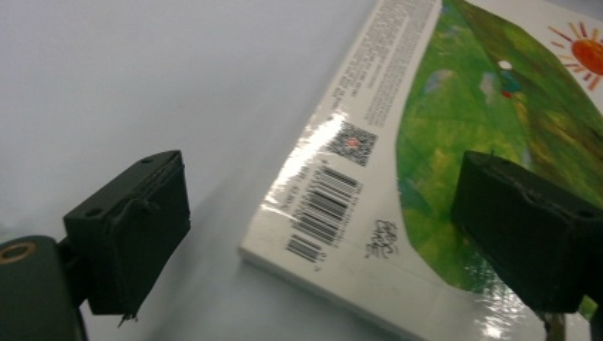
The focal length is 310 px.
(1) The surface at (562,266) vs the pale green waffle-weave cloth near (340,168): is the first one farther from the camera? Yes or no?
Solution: No pale green waffle-weave cloth in view, so I can't say.
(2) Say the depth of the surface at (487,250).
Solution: 7.9 centimeters
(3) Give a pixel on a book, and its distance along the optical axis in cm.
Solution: (457,142), 11.3 centimeters
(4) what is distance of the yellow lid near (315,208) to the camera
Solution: I can't tell, because I don't see any yellow lid.
